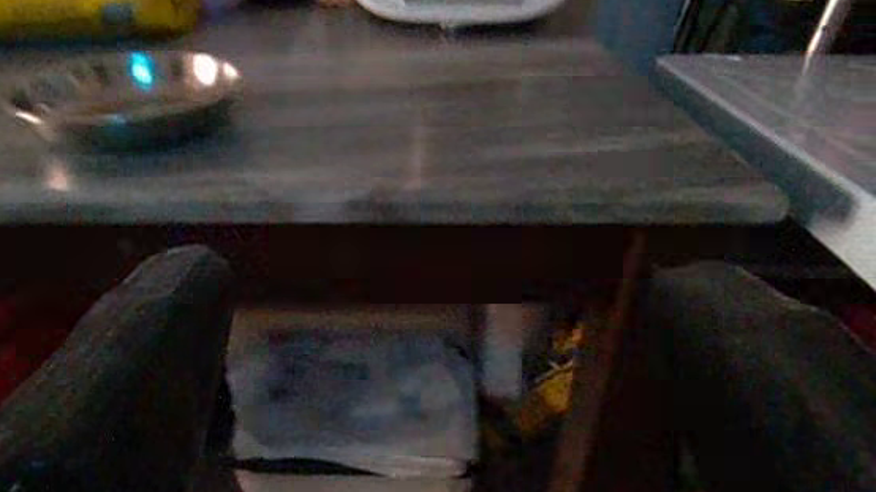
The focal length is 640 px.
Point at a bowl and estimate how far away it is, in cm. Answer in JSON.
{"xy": [125, 102], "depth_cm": 47.2}
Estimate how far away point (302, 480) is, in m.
0.83
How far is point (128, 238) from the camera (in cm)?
36.2
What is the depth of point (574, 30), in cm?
66.6
